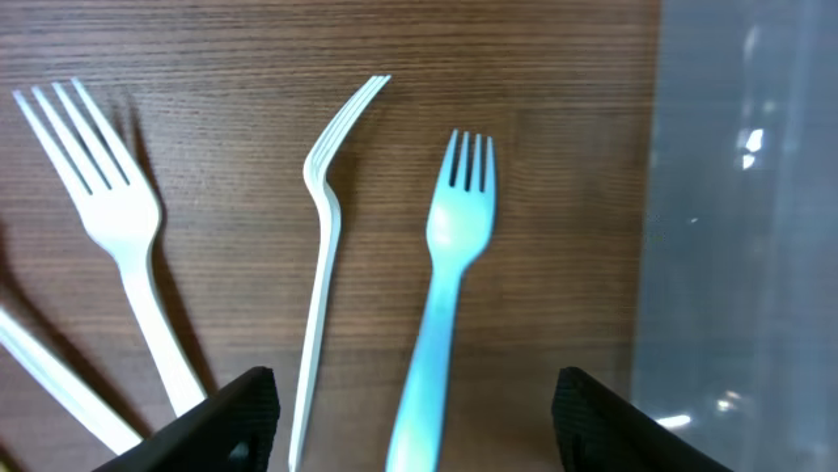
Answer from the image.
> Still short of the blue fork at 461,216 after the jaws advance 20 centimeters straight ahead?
no
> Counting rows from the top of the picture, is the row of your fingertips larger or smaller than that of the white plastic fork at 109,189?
The row number is larger for the fingertips.
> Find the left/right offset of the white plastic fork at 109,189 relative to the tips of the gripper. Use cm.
Approximately 11.5 centimeters to the left.
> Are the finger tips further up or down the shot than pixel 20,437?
In the shot, the finger tips appear further up.
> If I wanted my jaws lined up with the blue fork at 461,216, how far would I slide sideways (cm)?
Looks like 1.7 centimeters to the right.
